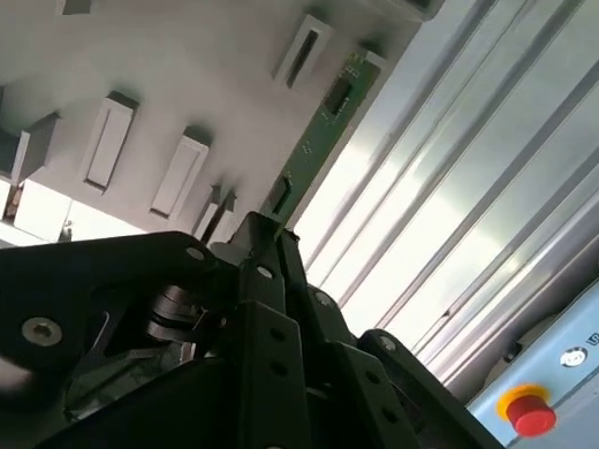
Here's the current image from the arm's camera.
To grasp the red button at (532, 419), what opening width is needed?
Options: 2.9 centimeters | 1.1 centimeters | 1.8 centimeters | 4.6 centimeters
2.9 centimeters
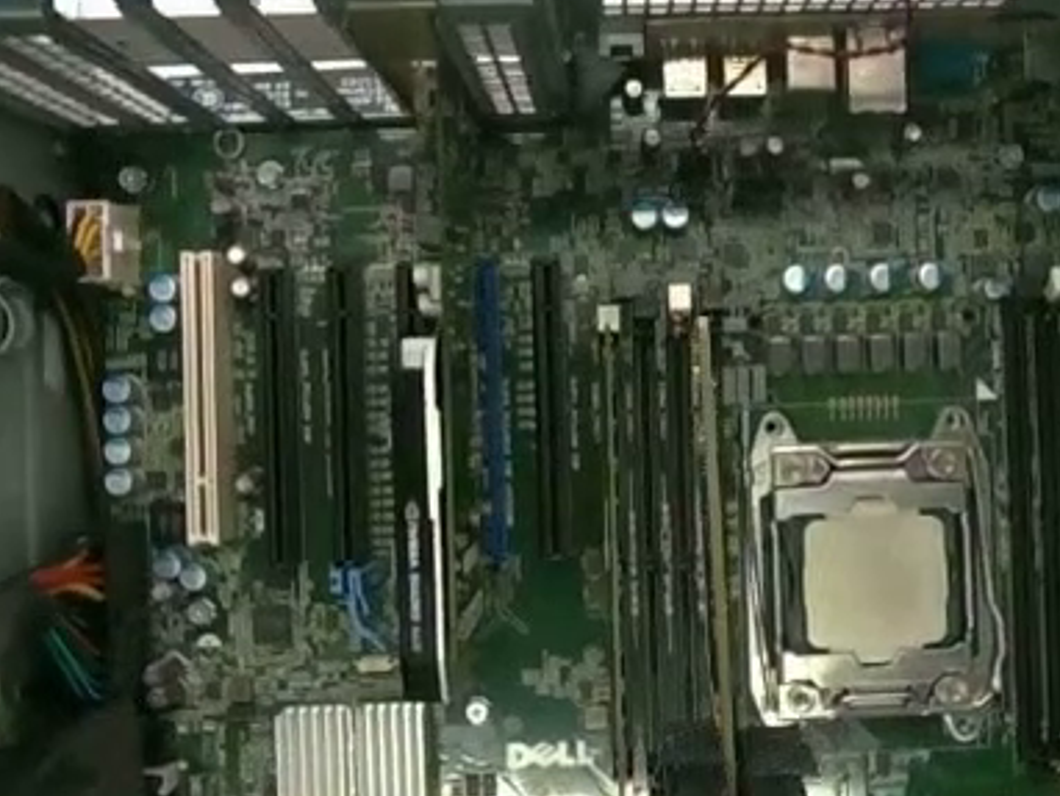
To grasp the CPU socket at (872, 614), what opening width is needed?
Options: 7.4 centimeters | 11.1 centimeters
7.4 centimeters
